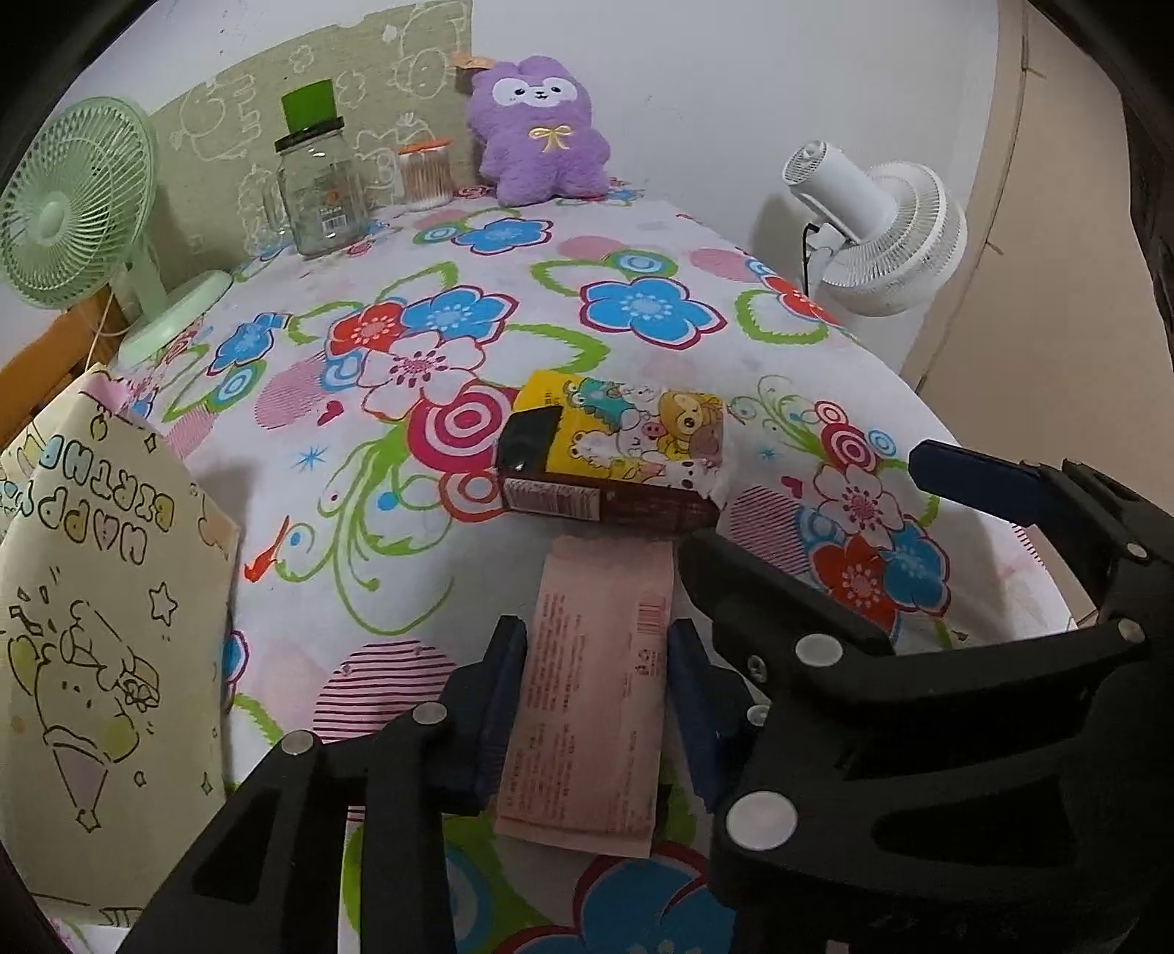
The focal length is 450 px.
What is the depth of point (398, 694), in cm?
11.6
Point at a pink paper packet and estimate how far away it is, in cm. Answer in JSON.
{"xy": [580, 773], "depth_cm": 9.9}
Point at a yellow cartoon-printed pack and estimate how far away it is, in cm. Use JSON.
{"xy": [585, 448], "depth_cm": 14.0}
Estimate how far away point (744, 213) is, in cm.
59.0
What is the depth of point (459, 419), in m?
0.181
